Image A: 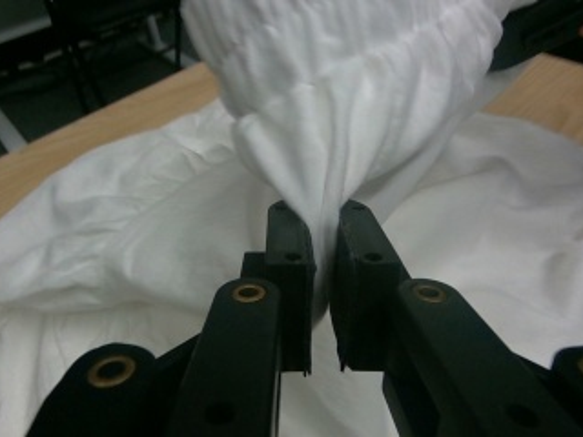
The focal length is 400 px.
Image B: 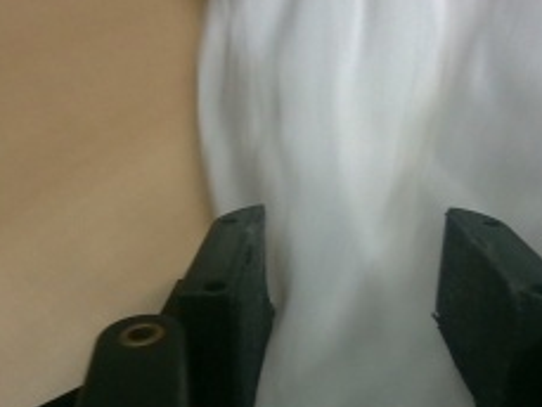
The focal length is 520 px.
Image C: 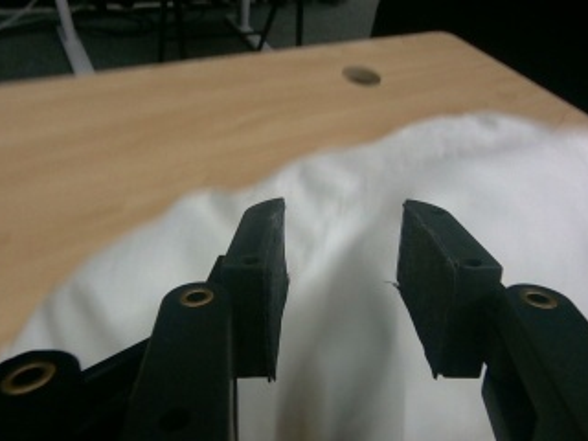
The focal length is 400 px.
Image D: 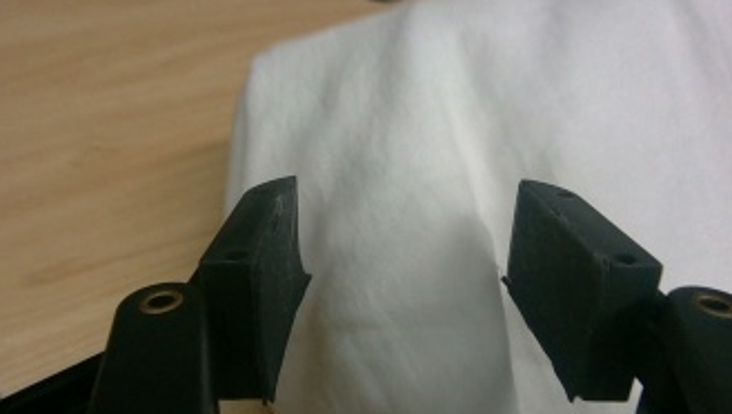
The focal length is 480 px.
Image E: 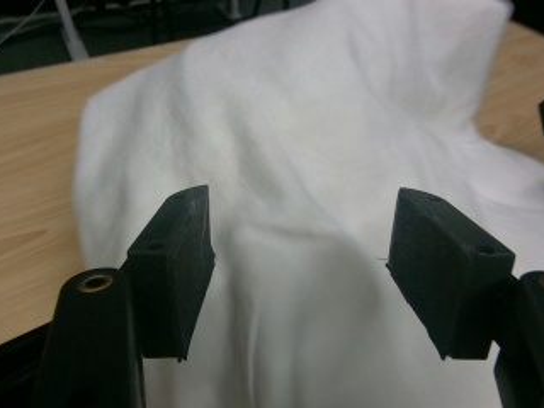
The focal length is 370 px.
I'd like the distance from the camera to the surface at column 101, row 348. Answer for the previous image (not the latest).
About 17.0 cm.
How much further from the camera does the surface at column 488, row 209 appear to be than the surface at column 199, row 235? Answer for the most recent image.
About 14.7 cm.
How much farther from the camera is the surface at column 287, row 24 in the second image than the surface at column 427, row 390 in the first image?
9.2 cm.
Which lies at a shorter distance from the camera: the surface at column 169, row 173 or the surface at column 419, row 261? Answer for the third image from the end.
The surface at column 419, row 261.
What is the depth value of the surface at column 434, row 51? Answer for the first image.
About 12.0 cm.
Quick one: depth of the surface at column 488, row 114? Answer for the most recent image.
About 32.7 cm.
